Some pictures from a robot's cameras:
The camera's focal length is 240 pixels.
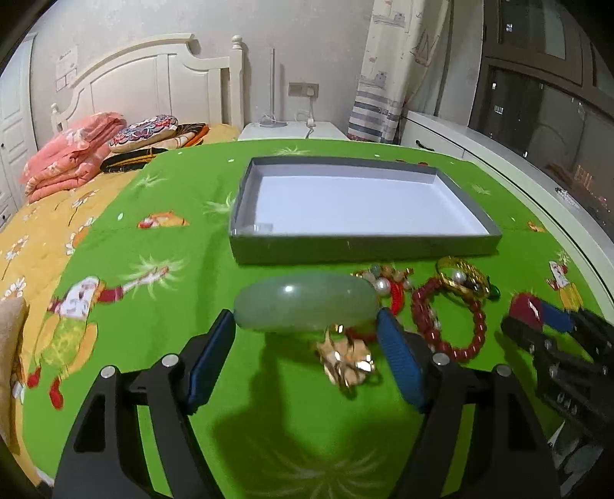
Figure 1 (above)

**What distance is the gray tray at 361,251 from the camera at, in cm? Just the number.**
20.2

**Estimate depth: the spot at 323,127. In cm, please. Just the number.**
116.6

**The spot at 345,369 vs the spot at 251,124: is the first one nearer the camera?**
Yes.

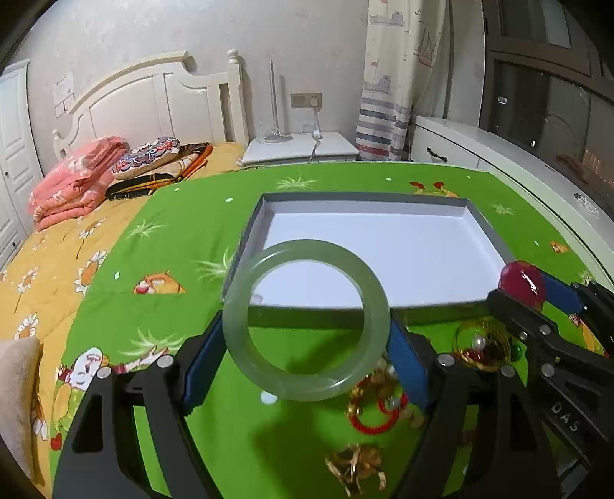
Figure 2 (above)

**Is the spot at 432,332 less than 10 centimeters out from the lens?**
No.

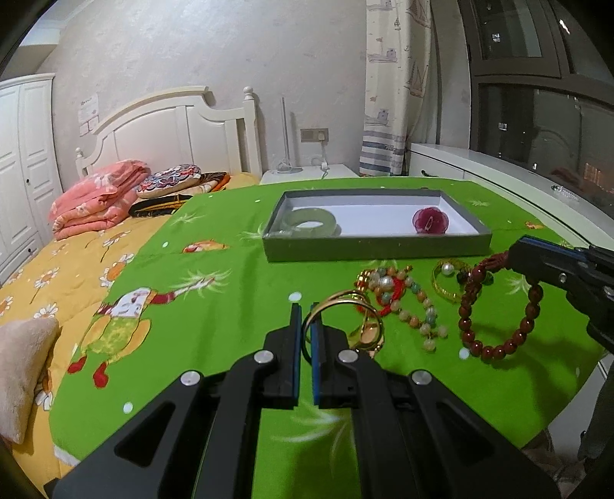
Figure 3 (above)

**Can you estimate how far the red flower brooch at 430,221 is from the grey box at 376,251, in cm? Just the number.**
9.0

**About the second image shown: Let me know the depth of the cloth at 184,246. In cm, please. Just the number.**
27.1

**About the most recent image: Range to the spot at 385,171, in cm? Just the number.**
112.9

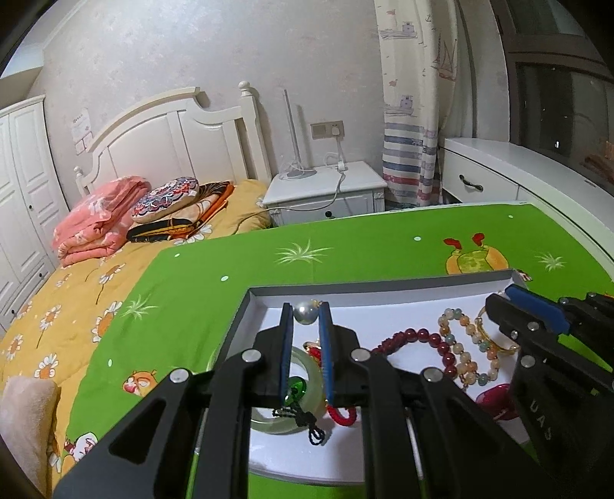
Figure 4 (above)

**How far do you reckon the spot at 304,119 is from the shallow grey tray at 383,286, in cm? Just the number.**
116.7

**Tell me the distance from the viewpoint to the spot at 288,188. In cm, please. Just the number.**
103.4

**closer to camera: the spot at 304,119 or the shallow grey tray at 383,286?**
shallow grey tray at 383,286

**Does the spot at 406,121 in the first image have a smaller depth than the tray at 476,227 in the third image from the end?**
No.

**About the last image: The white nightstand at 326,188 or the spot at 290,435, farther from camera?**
white nightstand at 326,188

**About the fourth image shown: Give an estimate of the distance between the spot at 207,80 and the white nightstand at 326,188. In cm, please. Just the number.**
92.0

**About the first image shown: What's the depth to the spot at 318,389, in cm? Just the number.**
12.8

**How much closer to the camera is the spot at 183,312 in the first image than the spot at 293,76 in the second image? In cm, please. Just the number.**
88.1

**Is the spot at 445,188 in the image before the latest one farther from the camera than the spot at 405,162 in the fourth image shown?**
No.

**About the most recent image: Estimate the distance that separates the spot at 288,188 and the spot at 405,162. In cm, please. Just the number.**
53.0

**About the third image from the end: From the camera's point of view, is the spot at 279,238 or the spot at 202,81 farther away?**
spot at 202,81

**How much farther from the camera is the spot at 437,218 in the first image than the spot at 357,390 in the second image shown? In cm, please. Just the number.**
12.6

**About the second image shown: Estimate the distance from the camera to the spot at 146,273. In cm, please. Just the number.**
23.7

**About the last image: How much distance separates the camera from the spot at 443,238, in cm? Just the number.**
29.7

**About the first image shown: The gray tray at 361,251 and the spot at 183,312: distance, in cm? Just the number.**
15.4

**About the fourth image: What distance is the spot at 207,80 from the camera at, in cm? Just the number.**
95.6

